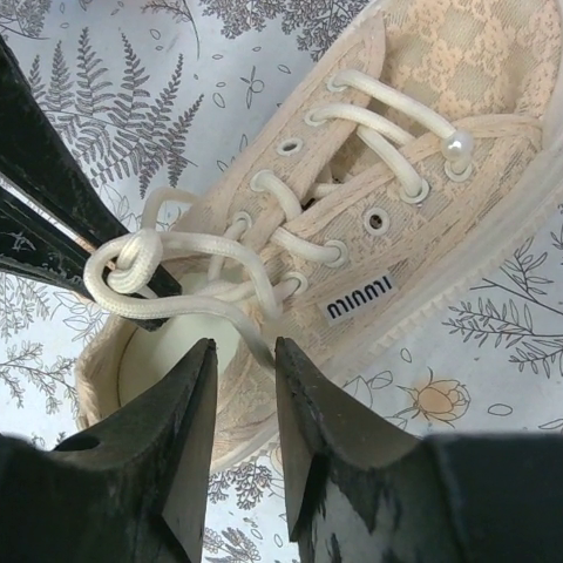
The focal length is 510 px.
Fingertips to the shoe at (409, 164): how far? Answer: 7.5 centimetres
